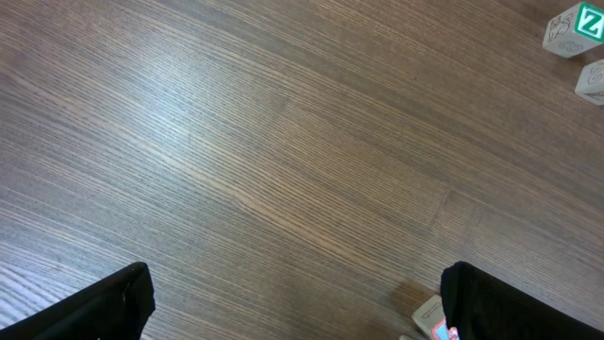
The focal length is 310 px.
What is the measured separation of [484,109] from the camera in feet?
0.925

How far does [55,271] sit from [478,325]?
0.940 feet

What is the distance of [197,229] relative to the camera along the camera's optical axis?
24.8cm

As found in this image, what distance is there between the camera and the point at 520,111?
0.936 feet

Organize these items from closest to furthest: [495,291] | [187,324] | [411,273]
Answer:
1. [495,291]
2. [187,324]
3. [411,273]

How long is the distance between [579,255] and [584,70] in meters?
0.174

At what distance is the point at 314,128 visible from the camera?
0.868ft

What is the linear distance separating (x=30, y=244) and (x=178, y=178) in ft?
0.398

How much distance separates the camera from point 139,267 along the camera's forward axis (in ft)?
0.292

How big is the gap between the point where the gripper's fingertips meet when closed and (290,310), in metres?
0.175

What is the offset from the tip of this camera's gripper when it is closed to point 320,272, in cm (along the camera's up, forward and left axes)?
(-5.1, 16.0, -1.6)

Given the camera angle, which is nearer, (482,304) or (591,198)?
(482,304)

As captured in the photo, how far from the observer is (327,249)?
25.7 cm

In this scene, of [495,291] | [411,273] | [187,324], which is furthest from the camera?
[411,273]

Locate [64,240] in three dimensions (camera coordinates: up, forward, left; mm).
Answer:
(-54, 237, 186)

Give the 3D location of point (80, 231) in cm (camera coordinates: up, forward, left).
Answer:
(-4.8, 23.9, 17.5)

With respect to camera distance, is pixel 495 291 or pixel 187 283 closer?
pixel 495 291

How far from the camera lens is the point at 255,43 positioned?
0.265 meters

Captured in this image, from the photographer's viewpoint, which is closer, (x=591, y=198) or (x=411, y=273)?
(x=411, y=273)

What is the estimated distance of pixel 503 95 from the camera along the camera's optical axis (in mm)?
285

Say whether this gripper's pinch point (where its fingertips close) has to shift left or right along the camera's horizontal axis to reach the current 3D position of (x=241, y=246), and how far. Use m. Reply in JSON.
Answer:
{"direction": "left", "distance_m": 0.049}

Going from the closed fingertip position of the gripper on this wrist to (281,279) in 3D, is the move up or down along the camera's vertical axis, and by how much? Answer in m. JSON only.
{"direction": "down", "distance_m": 0.055}

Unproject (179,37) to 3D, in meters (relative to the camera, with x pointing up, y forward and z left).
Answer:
(0.114, 0.259, 0.105)

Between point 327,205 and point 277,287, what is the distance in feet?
0.258

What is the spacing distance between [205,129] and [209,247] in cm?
9.7

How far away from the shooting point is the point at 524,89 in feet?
0.943

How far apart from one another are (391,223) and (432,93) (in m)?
0.124
